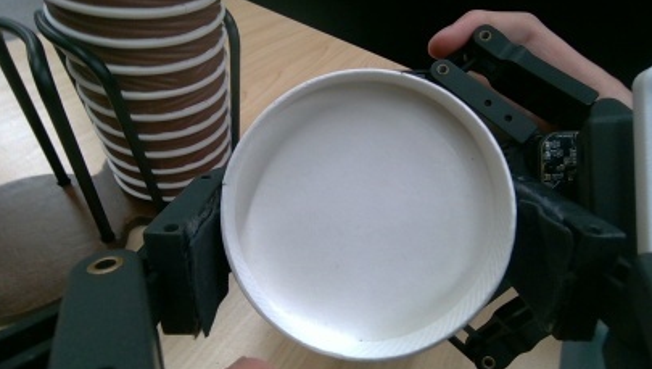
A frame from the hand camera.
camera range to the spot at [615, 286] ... 6.5 centimetres
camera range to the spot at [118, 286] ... 6.2 centimetres
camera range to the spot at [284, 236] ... 9.0 centimetres
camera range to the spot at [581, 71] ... 15.4 centimetres
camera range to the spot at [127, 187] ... 24.3 centimetres
